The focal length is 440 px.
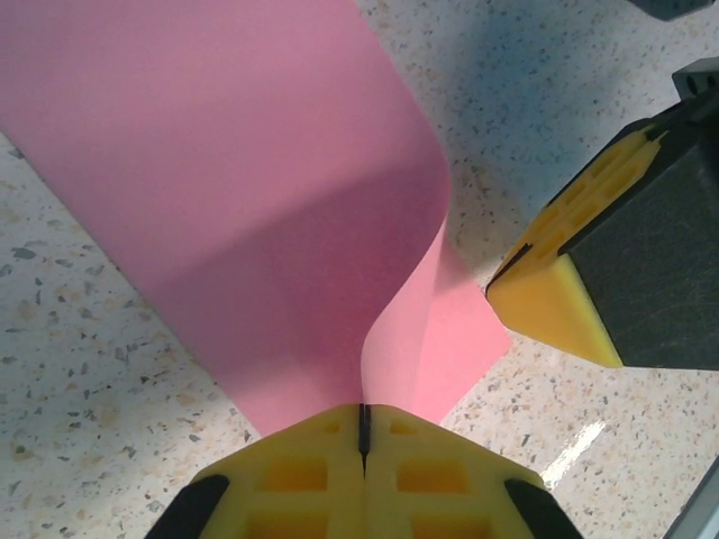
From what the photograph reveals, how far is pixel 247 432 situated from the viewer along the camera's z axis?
0.135m

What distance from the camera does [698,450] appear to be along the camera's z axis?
22.3cm

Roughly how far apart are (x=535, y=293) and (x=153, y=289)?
0.108m

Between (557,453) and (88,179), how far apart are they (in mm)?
202

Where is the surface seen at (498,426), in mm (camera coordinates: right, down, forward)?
(55, 63, 173)

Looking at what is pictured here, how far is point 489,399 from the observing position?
172mm

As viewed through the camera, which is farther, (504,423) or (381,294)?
(504,423)

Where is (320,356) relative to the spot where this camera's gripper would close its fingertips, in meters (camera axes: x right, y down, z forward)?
(-0.014, -0.005, 0.052)

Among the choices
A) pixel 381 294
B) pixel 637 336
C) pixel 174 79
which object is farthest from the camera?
pixel 381 294

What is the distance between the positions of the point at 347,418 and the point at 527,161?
0.473 feet

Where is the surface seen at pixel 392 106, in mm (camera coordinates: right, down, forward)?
(12, -59, 158)

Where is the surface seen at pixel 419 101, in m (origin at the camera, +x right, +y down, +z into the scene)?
(0.022, -0.062, 0.162)

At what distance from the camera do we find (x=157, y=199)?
0.127 m

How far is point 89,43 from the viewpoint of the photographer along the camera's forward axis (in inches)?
4.76

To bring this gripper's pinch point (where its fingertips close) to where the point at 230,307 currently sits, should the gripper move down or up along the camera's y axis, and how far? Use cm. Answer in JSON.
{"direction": "up", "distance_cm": 2.3}

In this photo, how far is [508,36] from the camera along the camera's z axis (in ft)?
0.590

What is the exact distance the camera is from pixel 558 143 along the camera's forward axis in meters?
0.190

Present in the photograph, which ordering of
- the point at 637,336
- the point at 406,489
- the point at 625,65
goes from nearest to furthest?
the point at 406,489
the point at 637,336
the point at 625,65

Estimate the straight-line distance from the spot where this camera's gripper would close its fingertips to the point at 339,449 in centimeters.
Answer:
2.4

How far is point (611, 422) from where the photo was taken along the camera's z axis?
199 mm

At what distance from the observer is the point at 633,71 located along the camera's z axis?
210mm

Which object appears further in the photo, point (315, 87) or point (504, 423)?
point (504, 423)

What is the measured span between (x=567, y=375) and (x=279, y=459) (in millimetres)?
159

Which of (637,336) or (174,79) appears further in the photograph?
(174,79)

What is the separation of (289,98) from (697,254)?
4.76 inches

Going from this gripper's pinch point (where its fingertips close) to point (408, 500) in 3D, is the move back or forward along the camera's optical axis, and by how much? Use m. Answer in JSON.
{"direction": "back", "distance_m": 0.036}

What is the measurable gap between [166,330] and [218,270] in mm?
23
